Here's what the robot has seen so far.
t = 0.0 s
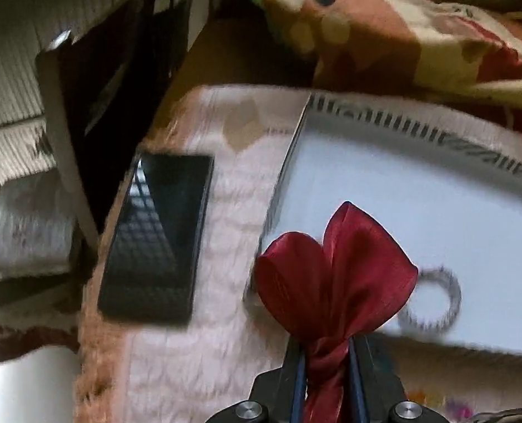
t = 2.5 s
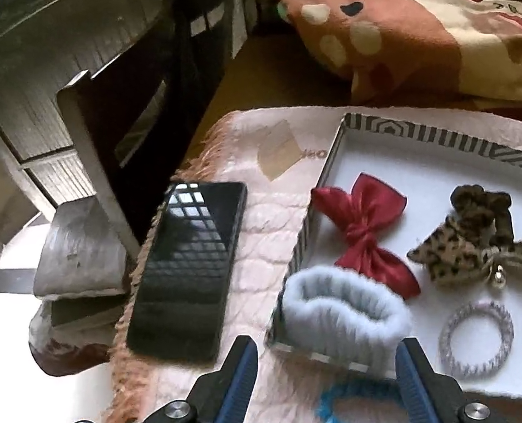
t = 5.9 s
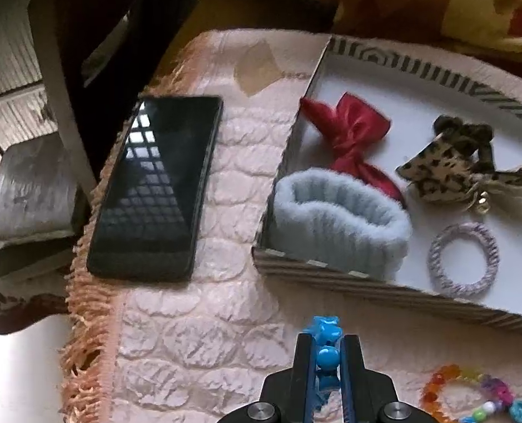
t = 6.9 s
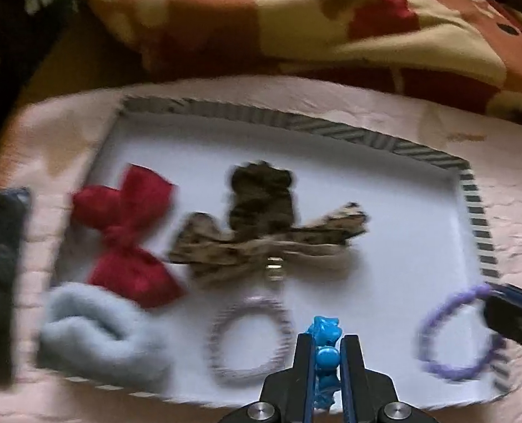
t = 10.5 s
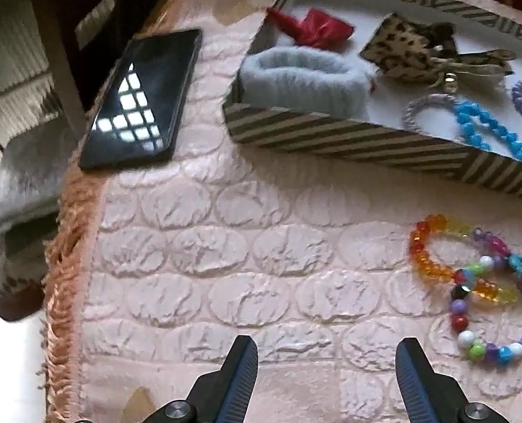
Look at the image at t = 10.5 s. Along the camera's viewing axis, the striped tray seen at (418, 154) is 183 mm out.
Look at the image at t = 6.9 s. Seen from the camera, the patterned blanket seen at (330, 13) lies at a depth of 288 mm.
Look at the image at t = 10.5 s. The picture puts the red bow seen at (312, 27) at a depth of 252 mm.
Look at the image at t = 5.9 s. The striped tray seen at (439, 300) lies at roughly 162 mm from the camera.
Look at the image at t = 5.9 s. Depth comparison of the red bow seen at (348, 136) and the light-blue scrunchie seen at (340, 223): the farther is the red bow.
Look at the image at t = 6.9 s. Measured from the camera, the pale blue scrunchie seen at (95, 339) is 163 mm away.
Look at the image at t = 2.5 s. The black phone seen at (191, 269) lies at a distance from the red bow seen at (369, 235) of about 136 mm.
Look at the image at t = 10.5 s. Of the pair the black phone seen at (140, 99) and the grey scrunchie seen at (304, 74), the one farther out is the black phone.
